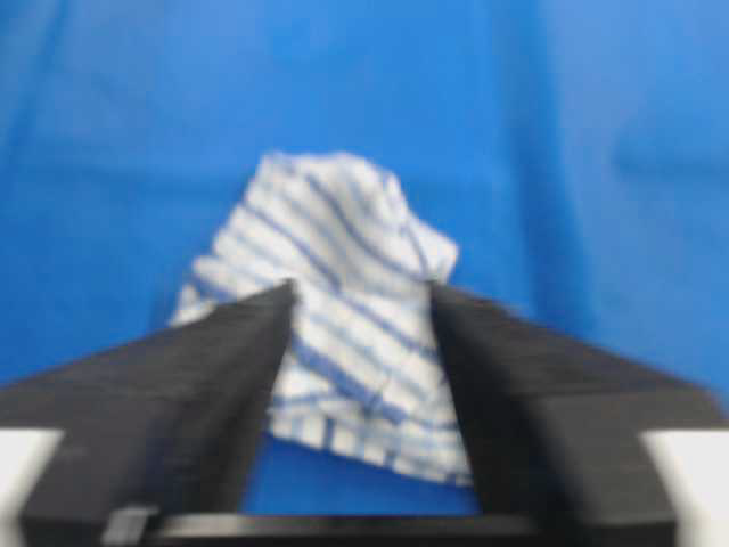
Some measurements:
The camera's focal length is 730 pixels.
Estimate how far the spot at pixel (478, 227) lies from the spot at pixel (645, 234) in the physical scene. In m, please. 0.093 meters
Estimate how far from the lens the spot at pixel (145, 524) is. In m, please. 0.085 meters
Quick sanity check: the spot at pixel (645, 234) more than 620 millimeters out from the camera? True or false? false
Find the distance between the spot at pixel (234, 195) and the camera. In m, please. 0.418 meters
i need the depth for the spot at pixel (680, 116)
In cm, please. 44.6 centimeters
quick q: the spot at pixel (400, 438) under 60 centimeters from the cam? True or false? true
